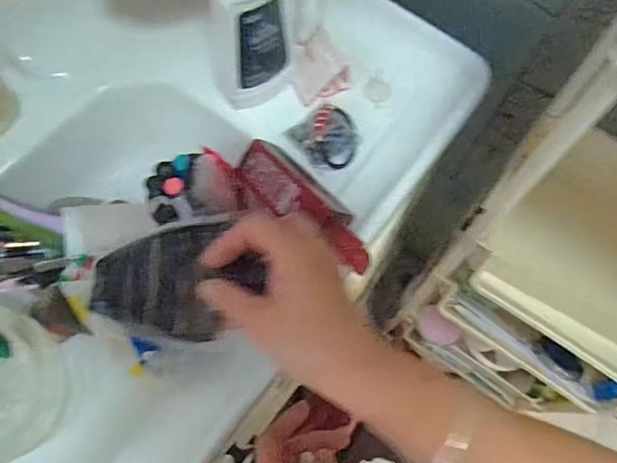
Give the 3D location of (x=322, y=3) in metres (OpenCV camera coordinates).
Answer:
(0.016, -0.257, 0.558)

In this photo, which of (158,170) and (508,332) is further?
(508,332)

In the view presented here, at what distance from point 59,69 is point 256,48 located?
278 mm

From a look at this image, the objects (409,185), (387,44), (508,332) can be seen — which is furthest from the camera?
(508,332)

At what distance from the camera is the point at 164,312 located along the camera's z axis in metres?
0.374

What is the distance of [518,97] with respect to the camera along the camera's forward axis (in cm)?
58.0

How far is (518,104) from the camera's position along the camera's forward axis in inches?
23.12

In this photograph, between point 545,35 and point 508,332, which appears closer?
point 545,35

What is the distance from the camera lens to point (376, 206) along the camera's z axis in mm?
498

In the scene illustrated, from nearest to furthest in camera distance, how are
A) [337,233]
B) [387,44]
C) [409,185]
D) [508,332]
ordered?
[337,233] < [409,185] < [387,44] < [508,332]

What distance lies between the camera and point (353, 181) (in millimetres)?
519

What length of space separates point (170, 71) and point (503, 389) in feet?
2.355

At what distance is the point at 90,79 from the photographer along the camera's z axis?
628mm

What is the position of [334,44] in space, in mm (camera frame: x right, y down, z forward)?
(30, -213, 563)

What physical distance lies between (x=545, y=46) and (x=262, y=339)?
1.419 ft

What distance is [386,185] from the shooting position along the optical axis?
50.8cm

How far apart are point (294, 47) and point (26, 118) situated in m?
0.320

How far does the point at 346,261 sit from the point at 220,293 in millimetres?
150

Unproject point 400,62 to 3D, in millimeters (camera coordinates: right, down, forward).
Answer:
(103, -188, 547)

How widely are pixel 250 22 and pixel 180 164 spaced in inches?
6.30

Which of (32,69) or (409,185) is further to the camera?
(32,69)

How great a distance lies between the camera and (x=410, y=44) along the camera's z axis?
54.3 cm

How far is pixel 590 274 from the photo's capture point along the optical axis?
1.860 ft
